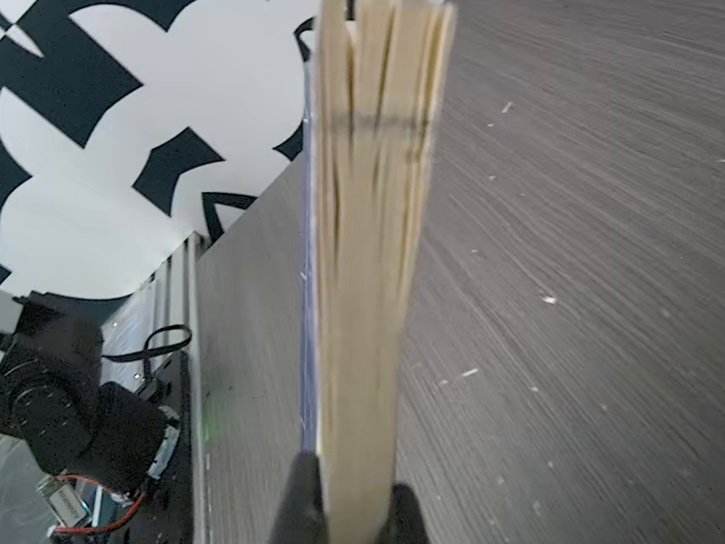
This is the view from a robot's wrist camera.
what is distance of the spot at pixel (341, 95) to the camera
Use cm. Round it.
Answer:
Around 7cm
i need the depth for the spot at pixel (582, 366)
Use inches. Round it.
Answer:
Around 11in
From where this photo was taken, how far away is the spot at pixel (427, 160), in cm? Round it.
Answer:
Around 8cm
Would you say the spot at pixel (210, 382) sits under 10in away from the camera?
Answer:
No
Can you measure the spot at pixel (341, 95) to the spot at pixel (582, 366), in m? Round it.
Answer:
Around 0.25m
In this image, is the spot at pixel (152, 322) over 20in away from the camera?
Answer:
Yes
